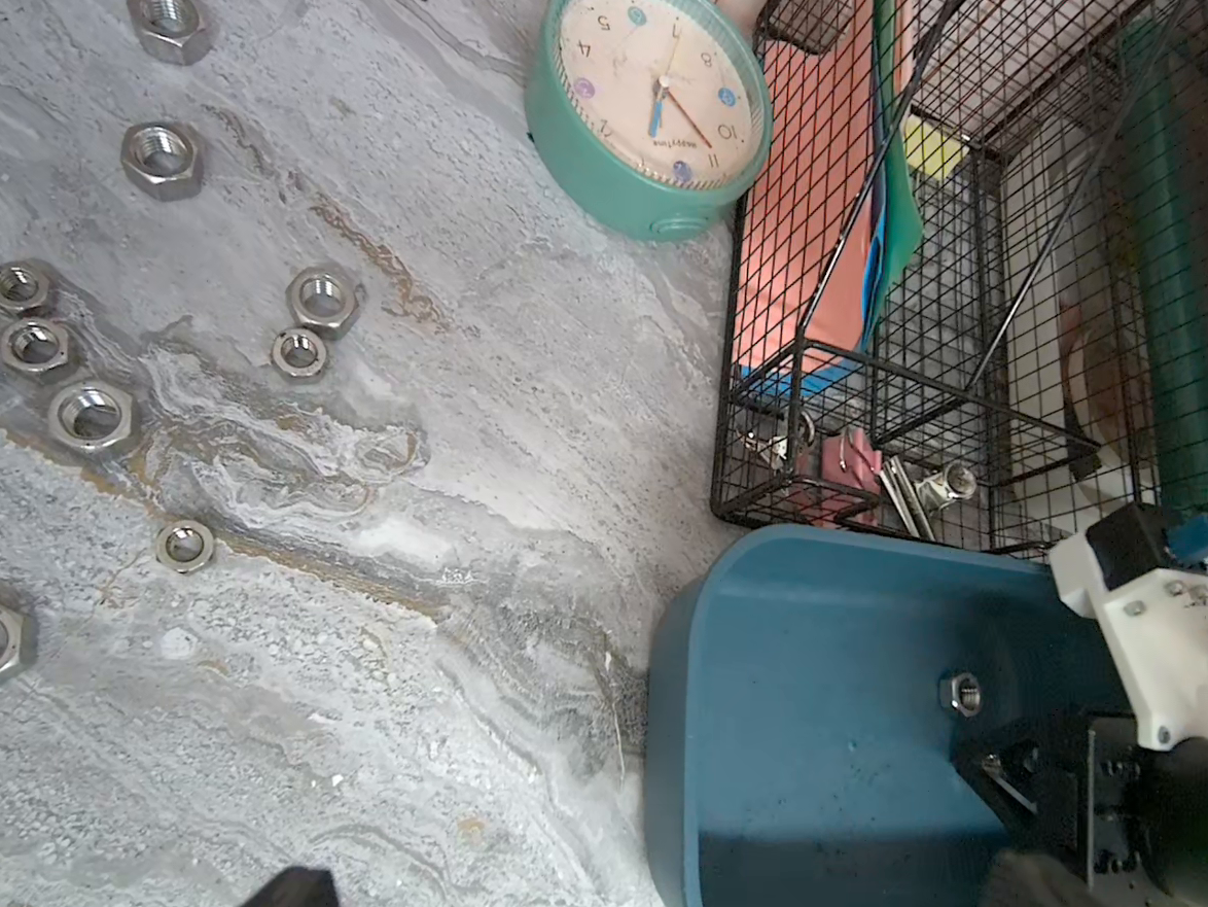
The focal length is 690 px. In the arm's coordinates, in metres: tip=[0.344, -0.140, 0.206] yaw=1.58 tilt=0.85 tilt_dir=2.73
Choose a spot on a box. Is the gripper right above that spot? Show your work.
Box: pixel (814, 768)
Going straight down, the gripper lands at: (453, 773)
Offset right in the image ≈ 0.162 m
Offset up in the image ≈ -0.003 m
Image right, in the arm's axes = (cos(yaw), sin(yaw)) = (cos(1.58), sin(1.58)) = (-0.009, 1.000)
Image up, in the arm's axes = (-sin(yaw), cos(yaw)) = (-1.000, -0.009)
Move = offset right × image right + offset up × image up = 0.162 × (-0.009, 1.000) + (-0.003) × (-1.000, -0.009) = (0.002, 0.162) m
New position = tip + move = (0.344, -0.140) + (0.002, 0.162) = (0.346, 0.022) m
Distance to move = √(0.002² + 0.162²) = 0.162 m
Lined up (within 0.02 m)? 0.162 ≥ 0.02, so no
